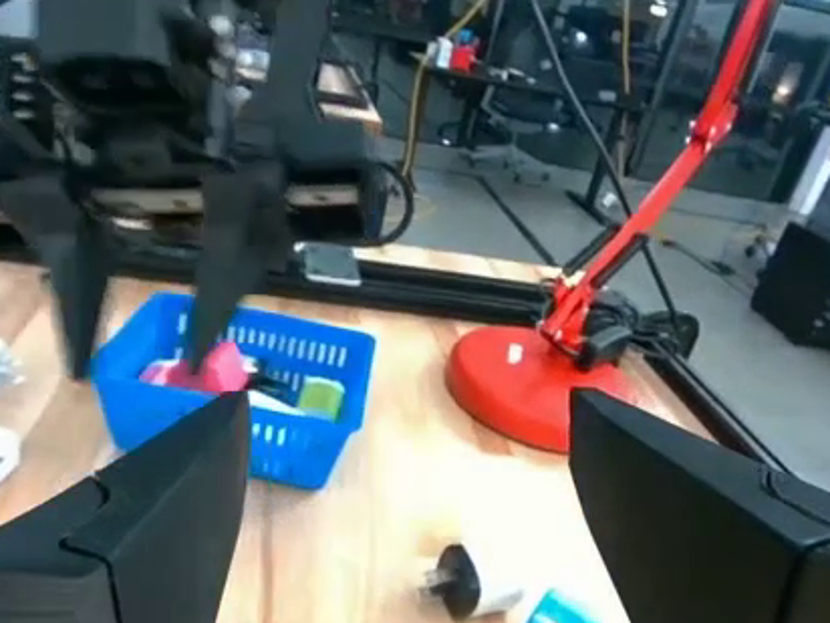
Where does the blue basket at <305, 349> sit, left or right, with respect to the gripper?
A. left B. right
A
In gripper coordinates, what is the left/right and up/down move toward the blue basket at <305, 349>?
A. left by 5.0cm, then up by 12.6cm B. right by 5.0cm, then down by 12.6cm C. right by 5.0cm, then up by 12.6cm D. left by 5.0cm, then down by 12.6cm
D
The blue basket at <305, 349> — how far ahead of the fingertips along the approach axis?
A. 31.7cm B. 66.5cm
A
